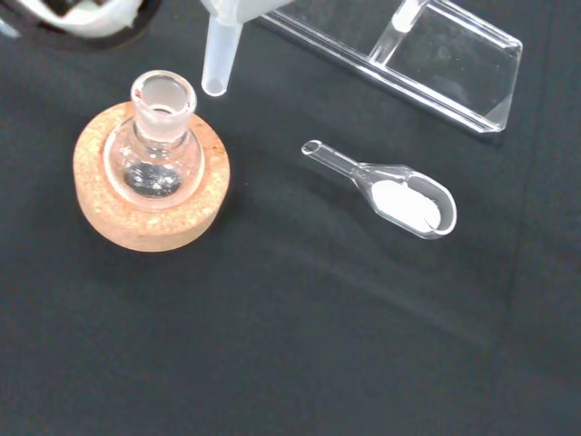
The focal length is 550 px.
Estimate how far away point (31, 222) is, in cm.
29.1
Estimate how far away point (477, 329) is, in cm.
34.9
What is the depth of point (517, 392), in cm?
34.2
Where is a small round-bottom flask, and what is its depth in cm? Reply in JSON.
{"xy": [154, 154], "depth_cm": 26.8}
